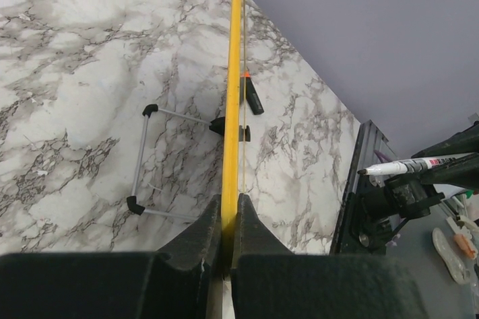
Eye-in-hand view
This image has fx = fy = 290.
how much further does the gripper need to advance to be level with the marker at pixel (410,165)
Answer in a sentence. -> The marker at pixel (410,165) lies ahead of the gripper tips, along the gripper axis, by 5.4 centimetres.
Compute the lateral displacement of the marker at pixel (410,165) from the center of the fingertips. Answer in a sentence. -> Lining my fingers up with the marker at pixel (410,165) takes a sideways move of 12.9 centimetres to the right.
